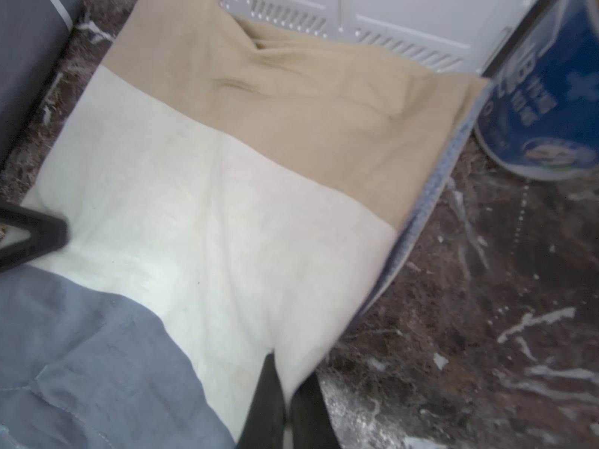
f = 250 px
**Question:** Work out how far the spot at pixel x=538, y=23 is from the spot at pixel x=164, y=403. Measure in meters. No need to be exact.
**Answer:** 0.24 meters

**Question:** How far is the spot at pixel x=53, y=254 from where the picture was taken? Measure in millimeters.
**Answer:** 138 millimeters

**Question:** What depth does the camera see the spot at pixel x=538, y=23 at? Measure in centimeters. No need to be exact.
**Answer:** 11 centimeters

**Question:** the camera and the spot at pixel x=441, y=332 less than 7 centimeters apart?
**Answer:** No

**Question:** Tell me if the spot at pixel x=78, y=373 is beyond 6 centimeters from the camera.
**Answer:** Yes

